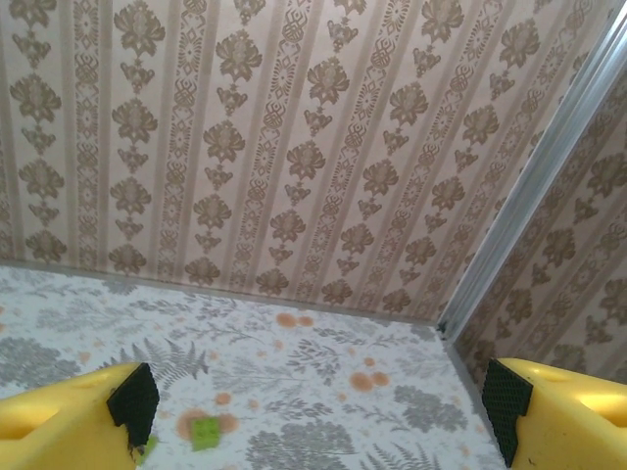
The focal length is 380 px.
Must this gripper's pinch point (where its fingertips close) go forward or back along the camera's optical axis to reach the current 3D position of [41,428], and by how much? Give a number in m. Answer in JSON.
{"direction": "back", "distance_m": 0.029}

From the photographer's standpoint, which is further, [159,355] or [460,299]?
[460,299]

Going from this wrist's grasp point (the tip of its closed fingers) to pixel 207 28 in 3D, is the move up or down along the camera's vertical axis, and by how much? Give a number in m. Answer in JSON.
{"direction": "up", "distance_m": 0.336}

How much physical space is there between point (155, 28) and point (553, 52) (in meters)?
0.623

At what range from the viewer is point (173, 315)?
67.1 centimetres

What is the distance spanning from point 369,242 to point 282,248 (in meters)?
0.175

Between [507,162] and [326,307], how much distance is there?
1.495 feet

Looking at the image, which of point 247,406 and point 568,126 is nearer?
point 247,406

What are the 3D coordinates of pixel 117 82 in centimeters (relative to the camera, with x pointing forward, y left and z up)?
(57.7, 30.3, 23.1)

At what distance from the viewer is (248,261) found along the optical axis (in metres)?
0.763

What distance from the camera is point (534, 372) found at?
8.1cm

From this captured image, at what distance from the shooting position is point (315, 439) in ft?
1.787

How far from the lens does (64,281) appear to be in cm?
66.8

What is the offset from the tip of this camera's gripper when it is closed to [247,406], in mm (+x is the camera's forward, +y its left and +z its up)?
(466, 103, -218)

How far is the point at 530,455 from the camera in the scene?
0.076m

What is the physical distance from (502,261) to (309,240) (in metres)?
0.394

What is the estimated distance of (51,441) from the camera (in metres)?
0.060

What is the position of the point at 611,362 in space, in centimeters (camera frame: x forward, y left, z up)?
(52.9, -41.3, -17.9)

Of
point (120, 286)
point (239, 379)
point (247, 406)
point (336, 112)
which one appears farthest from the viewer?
point (120, 286)

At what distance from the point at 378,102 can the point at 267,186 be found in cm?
23.8

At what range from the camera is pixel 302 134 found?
64.8cm

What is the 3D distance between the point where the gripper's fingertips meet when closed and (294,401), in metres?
0.545

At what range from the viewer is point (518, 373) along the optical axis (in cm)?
8.0

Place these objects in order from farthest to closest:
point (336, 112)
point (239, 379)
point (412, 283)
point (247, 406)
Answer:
1. point (412, 283)
2. point (336, 112)
3. point (239, 379)
4. point (247, 406)

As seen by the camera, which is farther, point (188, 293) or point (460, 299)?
point (460, 299)

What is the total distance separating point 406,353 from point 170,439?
1.479 ft

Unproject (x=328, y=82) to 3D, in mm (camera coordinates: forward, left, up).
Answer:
(609, -20, 242)
